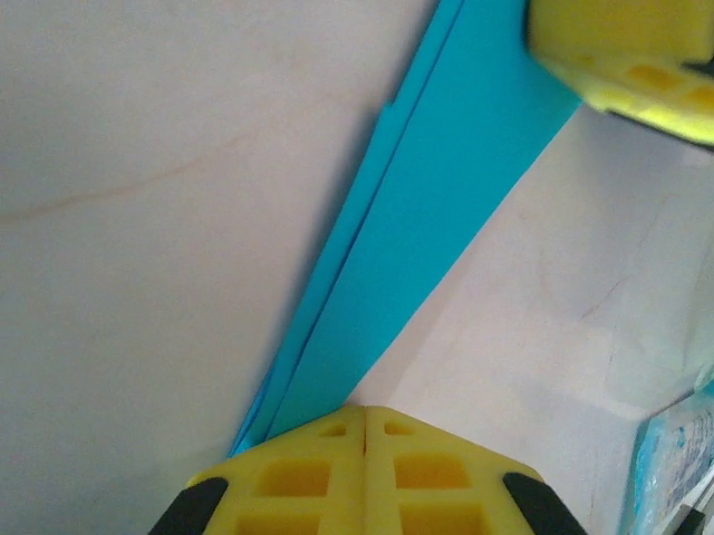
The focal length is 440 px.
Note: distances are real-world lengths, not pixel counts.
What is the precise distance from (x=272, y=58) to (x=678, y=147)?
0.207 meters

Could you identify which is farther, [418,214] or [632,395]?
[632,395]

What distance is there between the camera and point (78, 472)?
61 millimetres

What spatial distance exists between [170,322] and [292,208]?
27 millimetres

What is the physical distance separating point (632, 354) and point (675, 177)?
0.086 meters

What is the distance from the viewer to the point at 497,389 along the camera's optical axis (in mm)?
132

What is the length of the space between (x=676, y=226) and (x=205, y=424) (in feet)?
0.791

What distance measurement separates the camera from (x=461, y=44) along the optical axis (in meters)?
0.094

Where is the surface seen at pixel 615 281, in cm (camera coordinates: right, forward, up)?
(10.5, 17.8, -0.6)

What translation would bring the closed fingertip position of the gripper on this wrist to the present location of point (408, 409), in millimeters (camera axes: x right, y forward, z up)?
(11, 12, 0)

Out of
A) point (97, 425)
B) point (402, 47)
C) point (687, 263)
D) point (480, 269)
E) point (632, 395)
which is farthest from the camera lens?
point (687, 263)

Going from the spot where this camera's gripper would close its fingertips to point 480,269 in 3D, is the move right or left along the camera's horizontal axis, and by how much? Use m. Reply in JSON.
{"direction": "right", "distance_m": 0.030}

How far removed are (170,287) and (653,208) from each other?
204mm

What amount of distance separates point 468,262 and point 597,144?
0.074 metres

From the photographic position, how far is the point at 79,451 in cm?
6.1

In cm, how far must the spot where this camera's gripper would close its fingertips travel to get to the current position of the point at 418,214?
4.8

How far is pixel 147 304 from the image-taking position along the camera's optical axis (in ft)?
0.206

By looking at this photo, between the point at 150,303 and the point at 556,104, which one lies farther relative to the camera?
the point at 556,104

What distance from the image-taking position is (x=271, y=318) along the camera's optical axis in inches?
3.02

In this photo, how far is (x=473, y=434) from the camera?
0.128 m

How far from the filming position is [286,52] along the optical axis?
0.228 ft

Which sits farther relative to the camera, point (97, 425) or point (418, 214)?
point (418, 214)

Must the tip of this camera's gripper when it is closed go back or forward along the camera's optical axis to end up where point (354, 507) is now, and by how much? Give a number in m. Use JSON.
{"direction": "back", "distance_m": 0.037}

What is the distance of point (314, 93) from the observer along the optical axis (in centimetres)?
7.4

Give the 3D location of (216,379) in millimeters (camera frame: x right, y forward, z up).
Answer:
(-23, 72, -19)

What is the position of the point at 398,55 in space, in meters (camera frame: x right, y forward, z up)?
(0.008, 0.084, 0.041)

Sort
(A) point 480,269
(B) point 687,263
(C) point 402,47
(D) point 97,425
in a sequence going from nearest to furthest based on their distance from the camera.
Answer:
1. (D) point 97,425
2. (C) point 402,47
3. (A) point 480,269
4. (B) point 687,263
